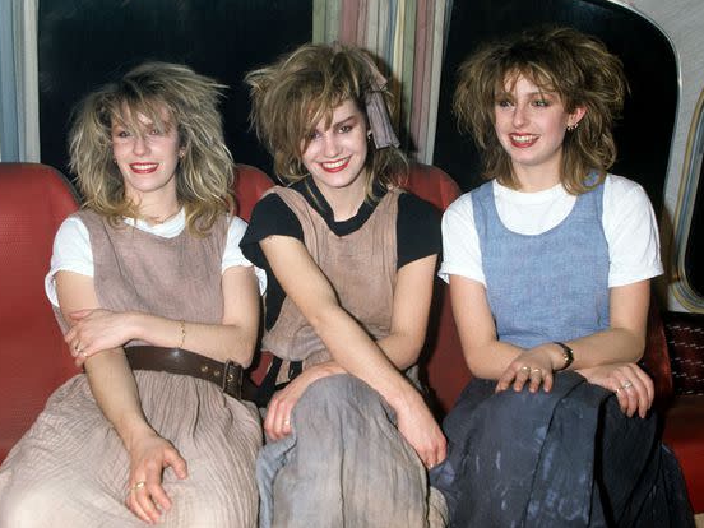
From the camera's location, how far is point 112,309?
7.16 feet

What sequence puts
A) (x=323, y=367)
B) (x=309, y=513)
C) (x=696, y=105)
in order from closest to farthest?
(x=309, y=513) < (x=323, y=367) < (x=696, y=105)

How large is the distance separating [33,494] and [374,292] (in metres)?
0.99

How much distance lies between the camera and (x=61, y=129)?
280cm

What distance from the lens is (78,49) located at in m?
2.79

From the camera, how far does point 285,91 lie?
7.34 feet

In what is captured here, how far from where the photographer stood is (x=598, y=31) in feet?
11.2

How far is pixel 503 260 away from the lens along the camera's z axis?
7.46 feet

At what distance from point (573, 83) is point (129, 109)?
119cm

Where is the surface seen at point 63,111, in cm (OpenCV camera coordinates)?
(-96, -51, 279)

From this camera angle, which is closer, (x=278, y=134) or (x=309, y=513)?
(x=309, y=513)

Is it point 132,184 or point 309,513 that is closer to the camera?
point 309,513

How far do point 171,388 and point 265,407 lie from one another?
0.98 feet

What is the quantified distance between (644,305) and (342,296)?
0.80 metres

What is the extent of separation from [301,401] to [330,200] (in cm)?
62

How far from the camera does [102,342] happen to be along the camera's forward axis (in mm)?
2056

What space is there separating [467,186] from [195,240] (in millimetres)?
1446

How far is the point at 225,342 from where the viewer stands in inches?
86.2

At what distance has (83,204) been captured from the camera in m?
2.38

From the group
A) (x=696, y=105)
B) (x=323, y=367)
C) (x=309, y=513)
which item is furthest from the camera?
(x=696, y=105)

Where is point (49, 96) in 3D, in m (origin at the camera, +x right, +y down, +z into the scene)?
(-0.99, -0.55, 2.75)

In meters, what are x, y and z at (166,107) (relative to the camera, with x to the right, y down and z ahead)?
(-0.51, -0.43, 2.31)
